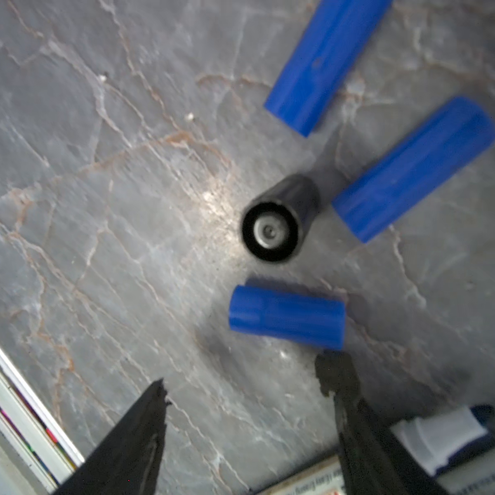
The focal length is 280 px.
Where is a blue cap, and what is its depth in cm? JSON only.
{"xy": [456, 135], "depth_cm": 5.8}
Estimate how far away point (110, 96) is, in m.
0.092
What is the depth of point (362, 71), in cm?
7.0
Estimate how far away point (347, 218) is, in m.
0.068
